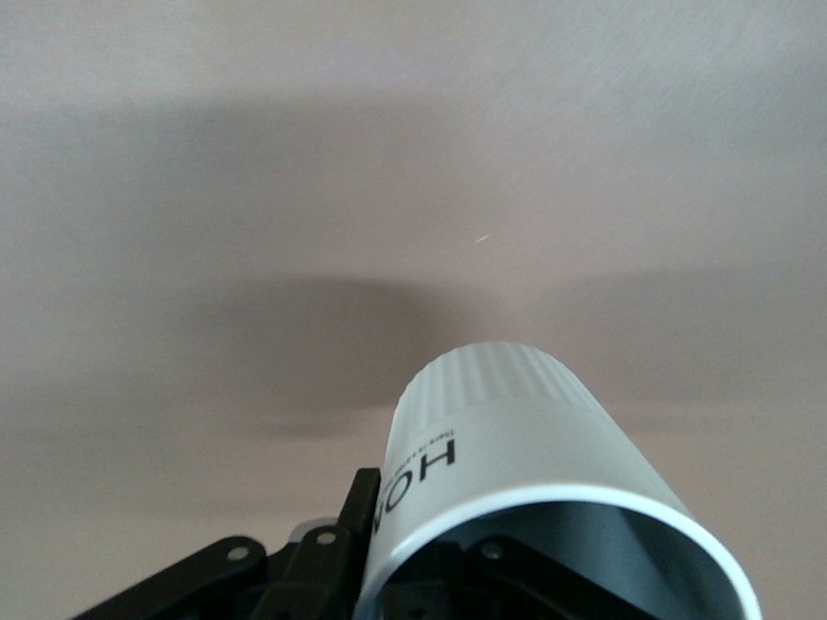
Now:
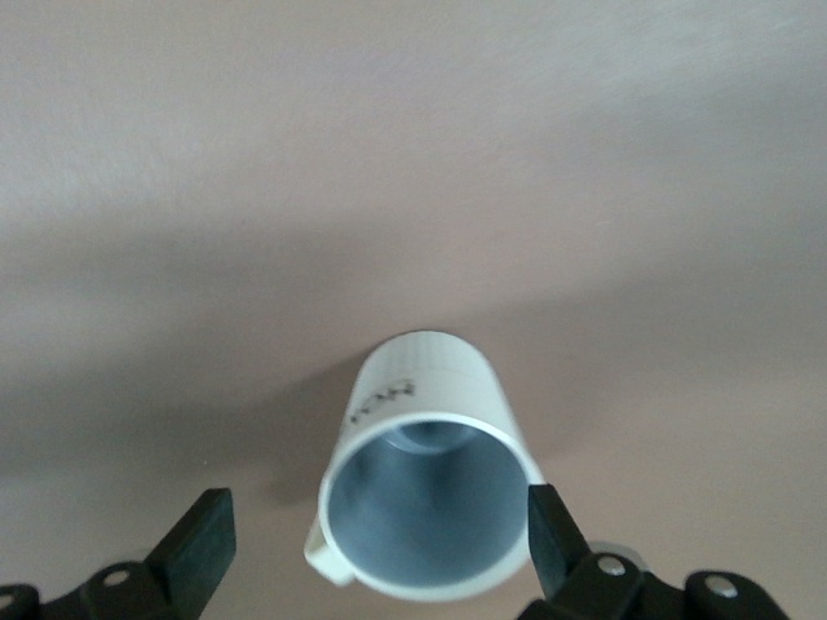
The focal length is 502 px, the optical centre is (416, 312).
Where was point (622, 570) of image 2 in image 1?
on the gripper
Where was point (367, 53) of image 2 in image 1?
[117, 188]
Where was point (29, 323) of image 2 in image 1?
out of view
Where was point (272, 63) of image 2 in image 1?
[35, 178]
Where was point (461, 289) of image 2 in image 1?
[195, 379]
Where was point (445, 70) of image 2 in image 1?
[182, 214]
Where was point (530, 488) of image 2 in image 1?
on the gripper
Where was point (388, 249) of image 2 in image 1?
[135, 338]
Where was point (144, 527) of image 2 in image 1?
out of view
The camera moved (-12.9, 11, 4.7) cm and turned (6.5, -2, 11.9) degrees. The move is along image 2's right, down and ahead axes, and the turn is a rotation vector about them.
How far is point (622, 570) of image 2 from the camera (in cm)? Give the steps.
Same point in image 1: it moves with the camera, so can't triangulate
Depth by eye ~ 10.1 cm
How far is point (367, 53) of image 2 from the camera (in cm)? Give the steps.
Same point in image 1: (117, 188)
Lens distortion: small
With the camera's turn undone = (117, 188) rotated by (-6.5, 2, -11.9) degrees = (132, 308)
Parallax in y = 308 - 53 = 255 px
Pixels from centre = 308 - 312 = -4 px
Depth = (focal length * move down - pixels from centre * move ahead) / parallax = (502 * 11 - (-4) * 4.7) / 255 = (5522 - (-18.8)) / 255 = 5540.8 / 255 = 21.7 cm
